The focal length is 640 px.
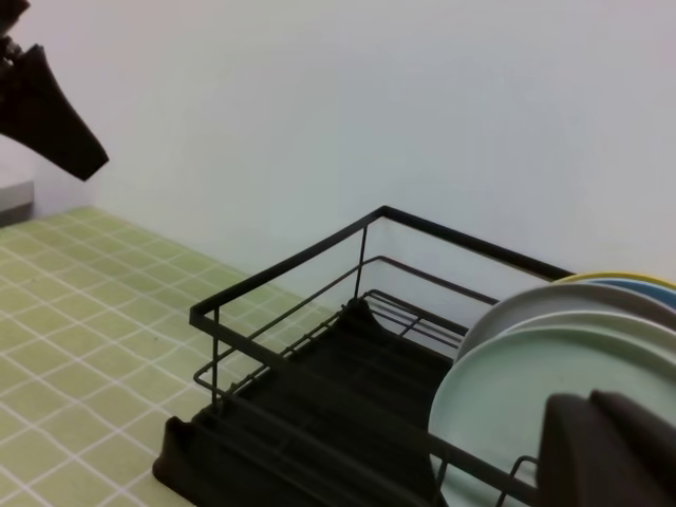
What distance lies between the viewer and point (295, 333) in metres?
0.631

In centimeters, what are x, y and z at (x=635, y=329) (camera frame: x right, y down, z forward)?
(17.4, 3.2, 36.6)

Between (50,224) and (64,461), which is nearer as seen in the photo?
(64,461)

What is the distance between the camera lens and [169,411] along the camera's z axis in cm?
50.5

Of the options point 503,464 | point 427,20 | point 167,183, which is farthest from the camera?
point 167,183

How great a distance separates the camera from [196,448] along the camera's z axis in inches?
18.28

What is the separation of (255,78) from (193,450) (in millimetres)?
356

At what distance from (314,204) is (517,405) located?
12.28 inches

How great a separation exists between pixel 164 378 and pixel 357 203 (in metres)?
0.242

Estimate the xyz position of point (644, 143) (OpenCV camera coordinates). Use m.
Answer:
(0.234, -0.095, 0.477)

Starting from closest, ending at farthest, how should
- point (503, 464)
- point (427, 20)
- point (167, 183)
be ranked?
point (503, 464)
point (427, 20)
point (167, 183)

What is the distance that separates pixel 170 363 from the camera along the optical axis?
560mm

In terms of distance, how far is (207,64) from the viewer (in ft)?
2.121

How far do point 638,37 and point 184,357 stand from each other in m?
0.437

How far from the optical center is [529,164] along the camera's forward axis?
1.721 ft

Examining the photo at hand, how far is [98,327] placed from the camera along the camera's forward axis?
23.20 inches

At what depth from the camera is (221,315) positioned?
2.114ft

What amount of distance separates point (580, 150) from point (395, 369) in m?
0.243

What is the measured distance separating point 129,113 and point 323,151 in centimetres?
24.9

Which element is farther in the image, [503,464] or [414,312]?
[414,312]

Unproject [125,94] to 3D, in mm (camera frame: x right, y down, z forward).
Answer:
(-222, -196, 714)

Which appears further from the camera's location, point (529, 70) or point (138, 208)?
point (138, 208)

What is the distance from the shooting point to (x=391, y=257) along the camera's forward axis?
635mm
